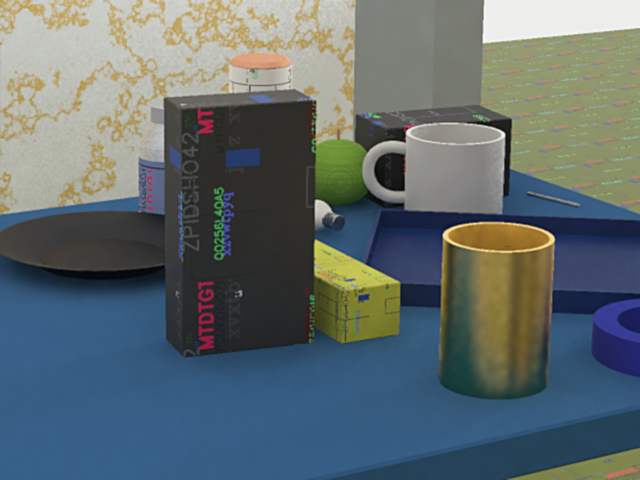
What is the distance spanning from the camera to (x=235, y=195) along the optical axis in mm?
1295

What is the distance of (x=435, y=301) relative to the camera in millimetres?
1426

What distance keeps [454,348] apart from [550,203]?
502 millimetres

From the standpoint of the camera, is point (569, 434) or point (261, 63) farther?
point (261, 63)

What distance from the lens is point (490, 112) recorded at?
68.95 inches

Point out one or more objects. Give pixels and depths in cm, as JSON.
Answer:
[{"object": "mug", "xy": [496, 310], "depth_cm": 122.6}, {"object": "box", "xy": [239, 220], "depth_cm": 130.1}]

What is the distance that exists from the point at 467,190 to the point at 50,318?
40.3cm

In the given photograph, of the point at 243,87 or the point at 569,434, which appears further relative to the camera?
the point at 243,87

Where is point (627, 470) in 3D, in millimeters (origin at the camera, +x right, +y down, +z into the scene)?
(509, 382, 3212)

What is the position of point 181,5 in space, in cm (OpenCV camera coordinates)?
(-14.0, -23.7, 196.3)

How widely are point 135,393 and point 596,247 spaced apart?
0.487m

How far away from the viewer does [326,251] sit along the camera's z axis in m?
1.426

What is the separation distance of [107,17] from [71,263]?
0.477 m

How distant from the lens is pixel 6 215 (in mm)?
1662

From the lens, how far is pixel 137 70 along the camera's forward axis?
76.94 inches

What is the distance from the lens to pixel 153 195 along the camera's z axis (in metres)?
1.603

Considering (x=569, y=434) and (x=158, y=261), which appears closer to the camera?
(x=569, y=434)

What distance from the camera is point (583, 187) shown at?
5.060 meters
